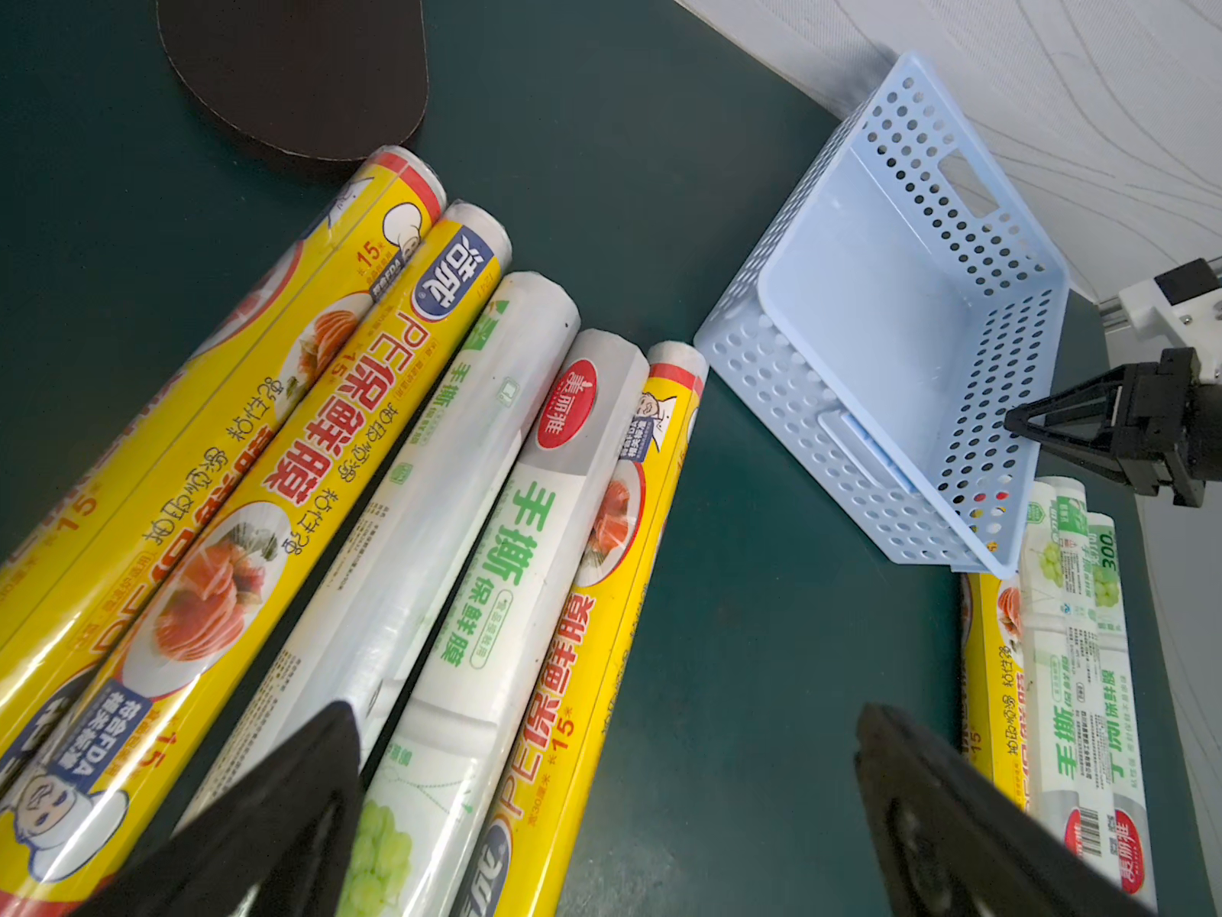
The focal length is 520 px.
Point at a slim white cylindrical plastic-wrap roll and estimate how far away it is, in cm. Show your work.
Position in the image: (361, 632)
Edge pixels: (347, 539), (445, 597)
Span in pixels = √((445 − 347)² + (597 − 539)²) = 114 px
Real span ≈ 4.5 cm
Depth = focal length × real span ÷ span in pixels = 520 × 4.5 ÷ 114 = 20.5 cm
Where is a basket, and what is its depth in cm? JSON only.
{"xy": [880, 332], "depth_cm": 46.3}
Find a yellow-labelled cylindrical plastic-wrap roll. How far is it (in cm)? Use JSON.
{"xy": [61, 832], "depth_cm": 15.6}
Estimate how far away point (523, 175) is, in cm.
33.0
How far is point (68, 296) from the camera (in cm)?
21.3
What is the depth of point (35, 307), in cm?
20.8
